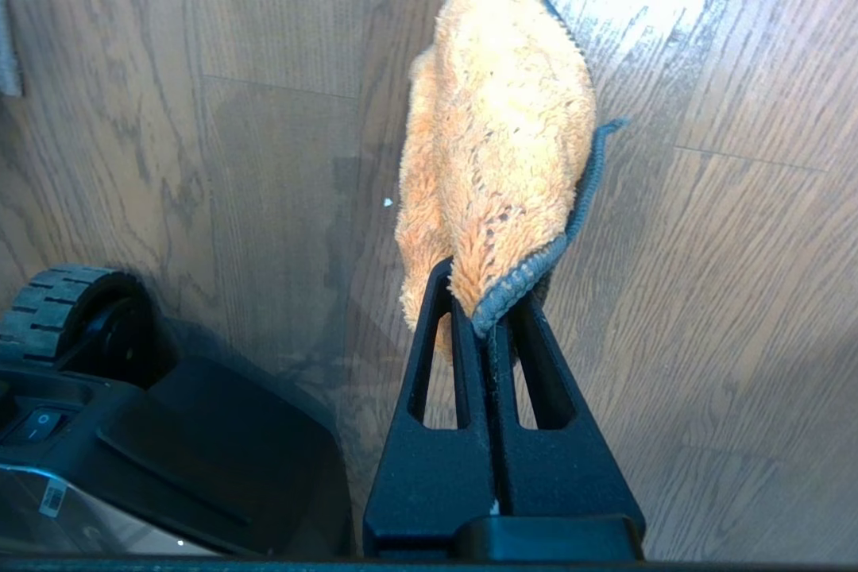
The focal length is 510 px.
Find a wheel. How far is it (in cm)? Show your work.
Position in the image: (62, 299)
Opposite edges: (36, 276), (79, 338)
Size in the image = √((79 − 36)² + (338 − 276)²) = 75 px
Real size ≈ 6.3 cm
Distance = focal length × real size / size in the image = 510 × 6.3 / 75 = 42.8 cm
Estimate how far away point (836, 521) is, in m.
0.594
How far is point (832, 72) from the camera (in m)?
0.377
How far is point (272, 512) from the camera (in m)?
0.405
